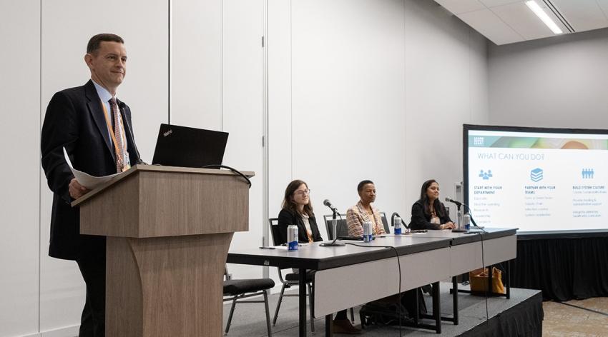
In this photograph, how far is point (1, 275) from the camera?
3.39 metres

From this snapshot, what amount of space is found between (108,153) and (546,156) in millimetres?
6594

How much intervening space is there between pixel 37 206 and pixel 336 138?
3389 mm

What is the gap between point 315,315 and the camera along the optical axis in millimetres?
2584

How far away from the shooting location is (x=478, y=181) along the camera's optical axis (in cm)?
698

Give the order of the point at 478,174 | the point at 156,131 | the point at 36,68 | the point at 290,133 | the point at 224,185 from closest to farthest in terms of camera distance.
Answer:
the point at 224,185 → the point at 36,68 → the point at 156,131 → the point at 290,133 → the point at 478,174

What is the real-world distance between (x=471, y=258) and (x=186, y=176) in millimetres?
3163

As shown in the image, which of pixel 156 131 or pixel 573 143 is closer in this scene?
pixel 156 131

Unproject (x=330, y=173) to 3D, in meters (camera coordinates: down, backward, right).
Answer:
(0.05, -6.06, 0.29)

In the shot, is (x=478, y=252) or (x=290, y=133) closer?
(x=478, y=252)

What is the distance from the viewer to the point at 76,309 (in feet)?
12.4

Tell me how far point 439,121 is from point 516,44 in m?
2.33

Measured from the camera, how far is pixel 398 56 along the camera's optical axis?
7.32 m

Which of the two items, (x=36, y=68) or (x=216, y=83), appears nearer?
(x=36, y=68)

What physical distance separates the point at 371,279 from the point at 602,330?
3299 mm

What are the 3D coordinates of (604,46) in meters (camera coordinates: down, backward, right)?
(-1.87, -8.41, 4.57)

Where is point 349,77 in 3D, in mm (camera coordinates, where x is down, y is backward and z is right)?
(-1063, -6438, 530)

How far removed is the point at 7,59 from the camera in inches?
136

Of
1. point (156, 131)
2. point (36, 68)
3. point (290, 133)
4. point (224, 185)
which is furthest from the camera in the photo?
point (290, 133)

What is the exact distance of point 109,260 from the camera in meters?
1.63

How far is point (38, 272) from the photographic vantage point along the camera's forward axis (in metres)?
3.58

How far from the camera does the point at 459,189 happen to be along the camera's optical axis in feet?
28.2

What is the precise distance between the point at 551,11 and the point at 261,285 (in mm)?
6109
